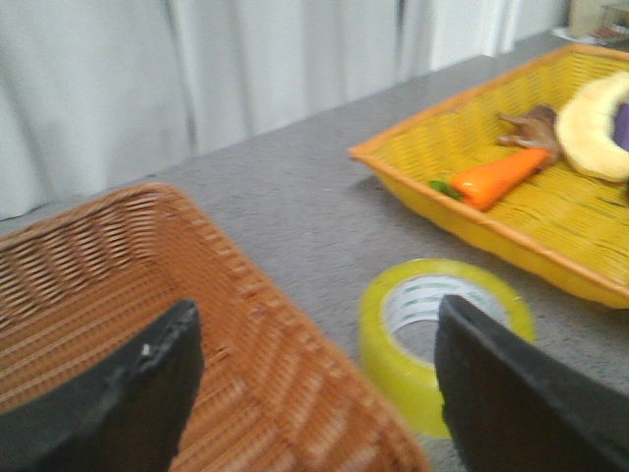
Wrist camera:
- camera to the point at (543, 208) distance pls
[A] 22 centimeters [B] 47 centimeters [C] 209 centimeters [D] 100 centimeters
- B
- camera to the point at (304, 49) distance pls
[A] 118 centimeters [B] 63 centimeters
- B
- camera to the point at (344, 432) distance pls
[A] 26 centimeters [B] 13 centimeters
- A
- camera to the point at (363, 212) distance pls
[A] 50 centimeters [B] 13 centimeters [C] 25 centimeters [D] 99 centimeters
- A
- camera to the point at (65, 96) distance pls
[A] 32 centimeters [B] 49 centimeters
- B
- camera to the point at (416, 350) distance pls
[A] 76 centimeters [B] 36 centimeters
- B
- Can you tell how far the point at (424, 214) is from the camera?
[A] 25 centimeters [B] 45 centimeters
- B
